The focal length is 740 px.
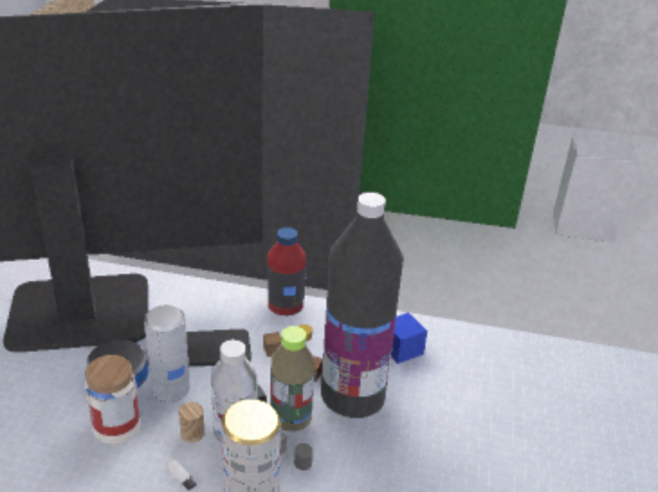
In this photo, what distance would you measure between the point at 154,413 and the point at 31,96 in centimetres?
45.2

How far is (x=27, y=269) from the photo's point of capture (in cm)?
122.5

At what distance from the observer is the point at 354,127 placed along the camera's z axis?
86.07 inches

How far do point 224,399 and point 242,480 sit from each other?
10.6cm

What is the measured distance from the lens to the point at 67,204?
99.6cm

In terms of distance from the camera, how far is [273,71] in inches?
83.98

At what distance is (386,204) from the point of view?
9.718 ft

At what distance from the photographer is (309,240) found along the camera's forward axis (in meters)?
2.434

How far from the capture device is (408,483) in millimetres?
919

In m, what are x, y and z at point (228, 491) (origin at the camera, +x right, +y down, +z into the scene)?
(-0.119, 0.287, 0.861)

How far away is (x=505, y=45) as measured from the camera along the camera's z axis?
2552 millimetres

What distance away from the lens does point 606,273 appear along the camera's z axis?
8.906ft

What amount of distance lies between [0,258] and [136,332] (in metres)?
0.230

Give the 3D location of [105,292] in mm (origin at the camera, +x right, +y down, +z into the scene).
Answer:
(-364, 77, 1170)

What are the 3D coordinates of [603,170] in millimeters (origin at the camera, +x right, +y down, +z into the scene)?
(938, -264, 2728)

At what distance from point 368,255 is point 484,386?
0.319 m
